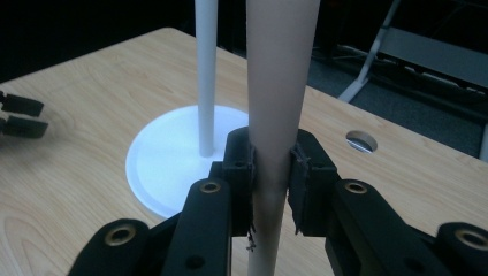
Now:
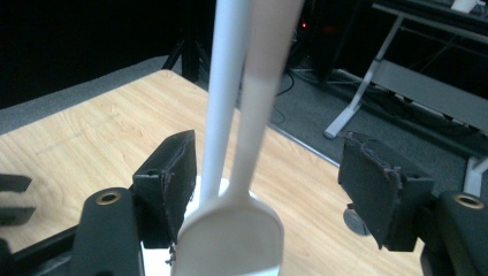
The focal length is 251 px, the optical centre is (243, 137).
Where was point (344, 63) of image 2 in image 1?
[350, 39]
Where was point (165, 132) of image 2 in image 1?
[170, 75]
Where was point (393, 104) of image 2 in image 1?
[403, 76]
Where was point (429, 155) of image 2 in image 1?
[443, 123]
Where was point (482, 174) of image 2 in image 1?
out of view
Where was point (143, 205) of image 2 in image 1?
on the gripper
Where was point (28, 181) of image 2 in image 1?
[40, 105]
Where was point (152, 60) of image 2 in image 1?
hidden
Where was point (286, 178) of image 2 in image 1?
hidden
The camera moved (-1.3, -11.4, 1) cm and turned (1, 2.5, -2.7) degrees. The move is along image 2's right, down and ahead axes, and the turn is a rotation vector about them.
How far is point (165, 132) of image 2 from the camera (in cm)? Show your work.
Same point in image 1: (170, 75)
Lens distortion: small
Without the rotation = (170, 75) rotated by (-1, -2.5, 2.7) degrees = (161, 75)
Shift in y = 75 - 132 = -57 px
Pixels from centre = 75 - 137 = -62 px
Depth = (focal length · move down - pixels from centre · move ahead) / shift = (251 · (-11.4) - (-62) · 1) / (-57) = (-2861.4 - (-62)) / (-57) = -2799.4 / (-57) = 49.1 cm
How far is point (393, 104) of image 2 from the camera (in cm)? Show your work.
Same point in image 1: (403, 76)
Lens distortion: small
Without the rotation = (403, 76) rotated by (-1, -2.5, 2.7) degrees = (390, 89)
Shift in y = 89 - 104 = -15 px
Pixels from centre = 89 - 137 = -48 px
Depth = (focal length · move down - pixels from centre · move ahead) / shift = (251 · (-11.4) - (-48) · 1) / (-15) = (-2861.4 - (-48)) / (-15) = -2813.4 / (-15) = 187.6 cm
